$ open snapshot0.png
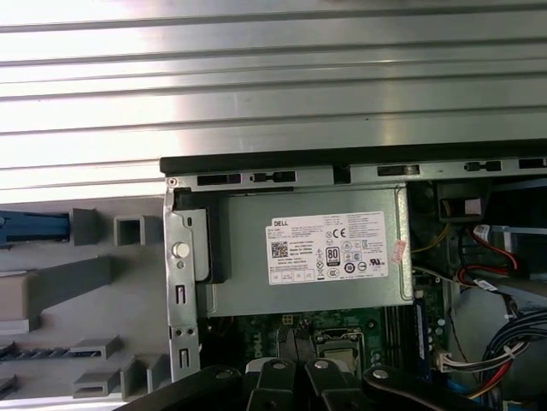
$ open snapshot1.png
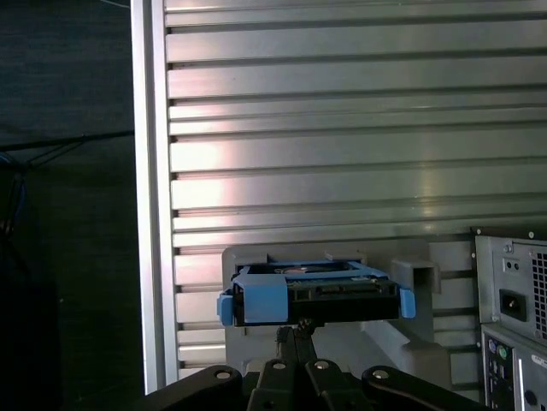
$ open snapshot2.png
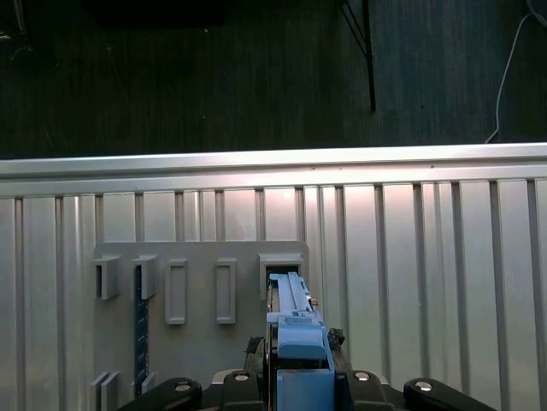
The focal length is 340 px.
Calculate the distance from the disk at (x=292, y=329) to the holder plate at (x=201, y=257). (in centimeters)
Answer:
20.8
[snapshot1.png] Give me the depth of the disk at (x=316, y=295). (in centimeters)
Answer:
20.4
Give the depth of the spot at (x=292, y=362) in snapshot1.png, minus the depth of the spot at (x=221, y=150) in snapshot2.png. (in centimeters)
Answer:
-104.0
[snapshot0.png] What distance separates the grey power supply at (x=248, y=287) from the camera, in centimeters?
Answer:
21.5
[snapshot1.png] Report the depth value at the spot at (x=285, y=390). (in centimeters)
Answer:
9.7
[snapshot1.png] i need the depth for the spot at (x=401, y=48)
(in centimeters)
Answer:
36.4
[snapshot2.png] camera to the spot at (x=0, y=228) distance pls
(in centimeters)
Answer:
32.7
